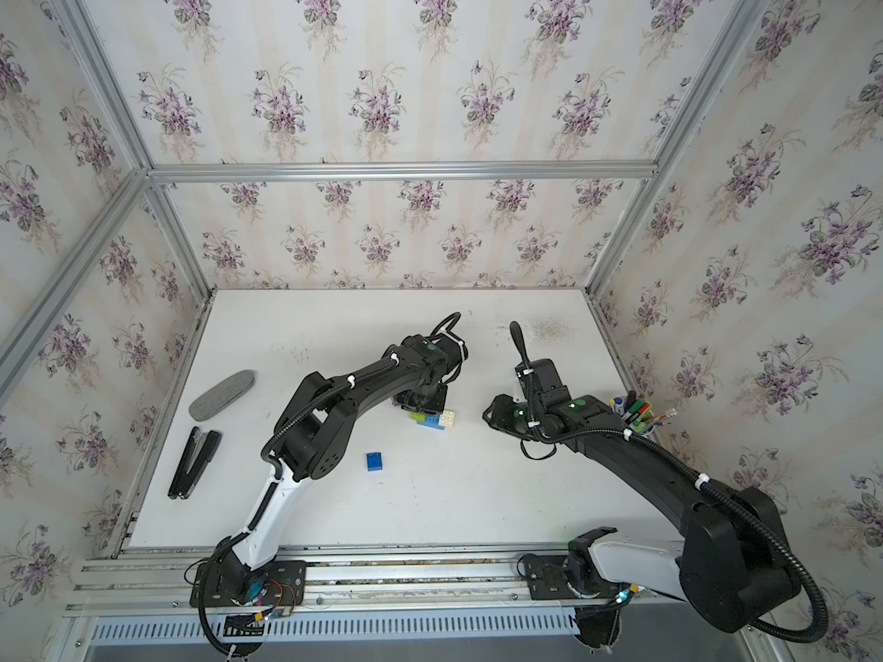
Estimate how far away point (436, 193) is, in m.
1.040
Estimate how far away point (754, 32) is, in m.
0.742
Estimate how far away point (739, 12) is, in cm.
74.0
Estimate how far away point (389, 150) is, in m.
0.960
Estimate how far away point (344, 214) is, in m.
1.079
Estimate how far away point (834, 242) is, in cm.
62.7
